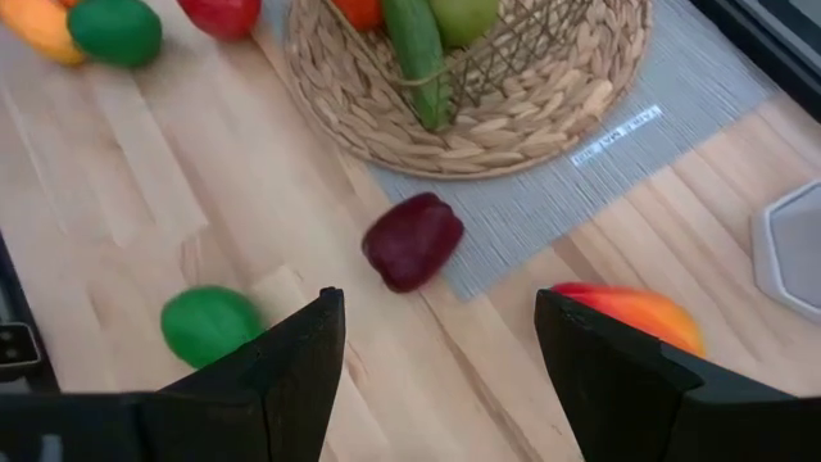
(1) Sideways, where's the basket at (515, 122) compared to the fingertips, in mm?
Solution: right 91 mm
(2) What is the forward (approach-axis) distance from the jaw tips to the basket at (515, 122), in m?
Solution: ~0.308 m
